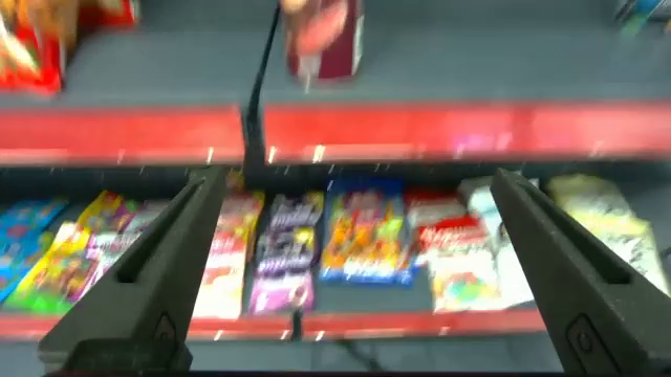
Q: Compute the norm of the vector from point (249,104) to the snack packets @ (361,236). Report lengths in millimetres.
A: 404 millimetres
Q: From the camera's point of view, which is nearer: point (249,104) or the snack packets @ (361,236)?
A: point (249,104)
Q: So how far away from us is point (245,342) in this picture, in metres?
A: 0.892 metres
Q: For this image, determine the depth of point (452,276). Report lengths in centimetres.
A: 58.5 centimetres
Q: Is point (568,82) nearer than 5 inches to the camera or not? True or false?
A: false
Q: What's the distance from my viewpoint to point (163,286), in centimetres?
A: 8.2 centimetres
